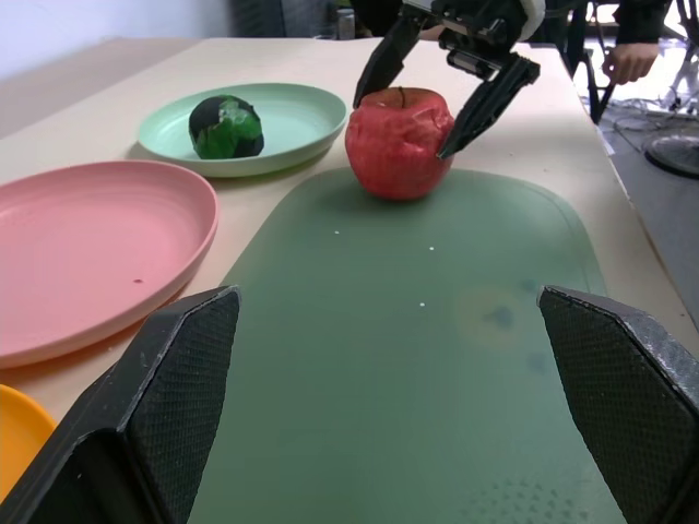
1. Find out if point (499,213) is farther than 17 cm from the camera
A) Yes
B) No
A
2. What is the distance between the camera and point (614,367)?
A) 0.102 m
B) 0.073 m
B
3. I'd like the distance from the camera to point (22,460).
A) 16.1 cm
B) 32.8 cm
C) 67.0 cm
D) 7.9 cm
A
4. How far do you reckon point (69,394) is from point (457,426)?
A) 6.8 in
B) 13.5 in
A
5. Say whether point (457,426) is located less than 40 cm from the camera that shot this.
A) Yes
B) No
A
